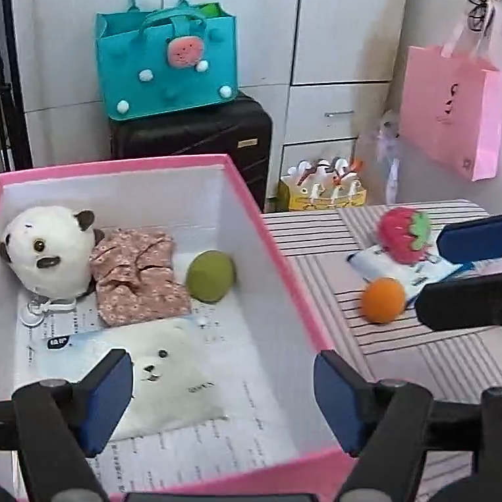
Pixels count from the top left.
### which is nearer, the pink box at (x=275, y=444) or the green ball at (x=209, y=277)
The pink box.

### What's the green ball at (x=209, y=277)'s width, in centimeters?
~3.9cm.

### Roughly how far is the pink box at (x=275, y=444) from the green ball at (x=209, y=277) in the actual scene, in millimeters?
~156mm.

